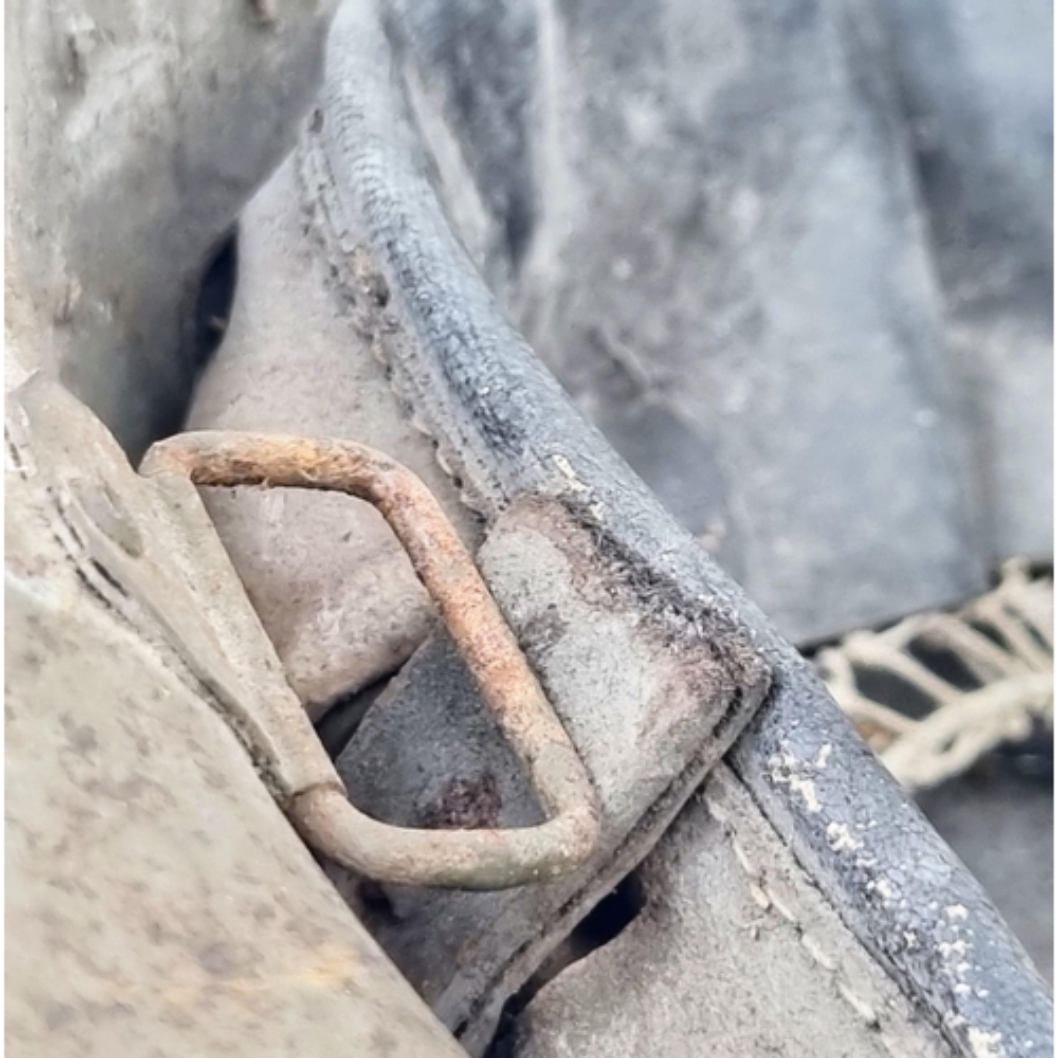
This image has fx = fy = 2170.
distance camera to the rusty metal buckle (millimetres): 168
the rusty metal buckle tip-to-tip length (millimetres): 39
